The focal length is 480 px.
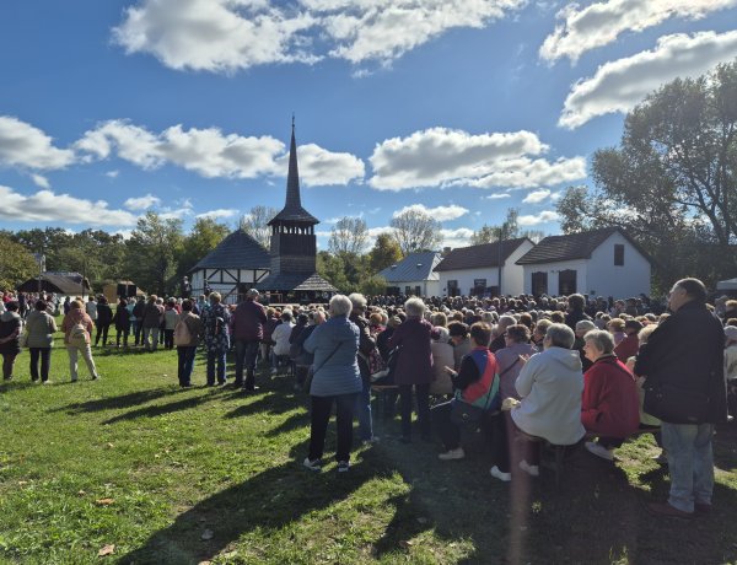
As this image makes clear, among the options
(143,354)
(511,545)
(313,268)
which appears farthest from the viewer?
(313,268)

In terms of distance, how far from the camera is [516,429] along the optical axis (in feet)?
16.6

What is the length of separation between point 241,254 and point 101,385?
35760 millimetres

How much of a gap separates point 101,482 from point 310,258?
36.1 meters

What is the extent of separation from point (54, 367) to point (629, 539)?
12.9m

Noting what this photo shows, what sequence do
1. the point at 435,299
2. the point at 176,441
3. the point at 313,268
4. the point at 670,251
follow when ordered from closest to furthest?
1. the point at 176,441
2. the point at 435,299
3. the point at 670,251
4. the point at 313,268

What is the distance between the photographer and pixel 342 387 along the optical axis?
5.11 m

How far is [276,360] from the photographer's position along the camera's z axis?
11.5 m

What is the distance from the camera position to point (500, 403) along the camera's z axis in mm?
5391

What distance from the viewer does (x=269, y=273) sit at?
142 ft

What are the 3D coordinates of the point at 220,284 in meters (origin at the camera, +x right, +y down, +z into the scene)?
(-13.49, 0.17, 43.31)

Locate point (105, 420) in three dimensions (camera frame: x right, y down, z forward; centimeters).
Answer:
(-405, 212, 730)

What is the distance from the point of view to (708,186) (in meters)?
32.2

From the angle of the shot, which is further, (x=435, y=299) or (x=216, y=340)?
(x=435, y=299)

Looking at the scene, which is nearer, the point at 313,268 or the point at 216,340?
the point at 216,340

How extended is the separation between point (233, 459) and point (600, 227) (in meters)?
37.4

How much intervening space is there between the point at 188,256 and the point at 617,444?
60696 mm

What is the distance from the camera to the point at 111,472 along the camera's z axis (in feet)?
17.1

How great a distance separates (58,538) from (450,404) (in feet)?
13.2

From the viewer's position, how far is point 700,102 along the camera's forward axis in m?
31.1

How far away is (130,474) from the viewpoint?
524 centimetres

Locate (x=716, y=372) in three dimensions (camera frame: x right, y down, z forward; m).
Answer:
(3.07, 0.80, 4.19)

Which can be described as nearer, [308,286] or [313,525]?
[313,525]
